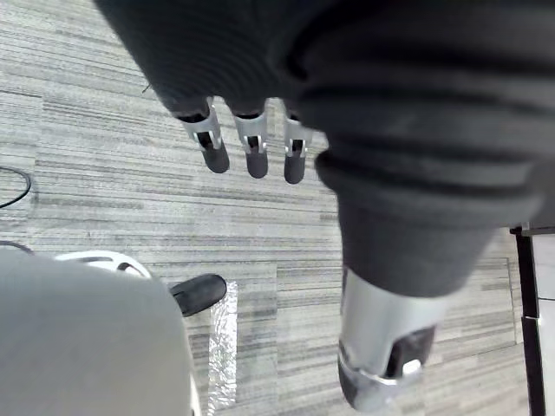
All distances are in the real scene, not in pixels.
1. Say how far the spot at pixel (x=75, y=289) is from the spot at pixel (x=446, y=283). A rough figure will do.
The distance is about 0.14 m.
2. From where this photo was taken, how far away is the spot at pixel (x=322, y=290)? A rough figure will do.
Approximately 0.65 m.
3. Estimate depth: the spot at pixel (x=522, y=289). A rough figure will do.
Approximately 0.95 m.
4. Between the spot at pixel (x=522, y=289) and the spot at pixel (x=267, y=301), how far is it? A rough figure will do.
~0.97 m
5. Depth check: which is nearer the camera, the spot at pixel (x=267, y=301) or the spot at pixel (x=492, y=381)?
Looks like the spot at pixel (x=267, y=301).
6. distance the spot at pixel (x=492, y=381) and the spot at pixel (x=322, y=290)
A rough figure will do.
Estimated: 0.68 m.
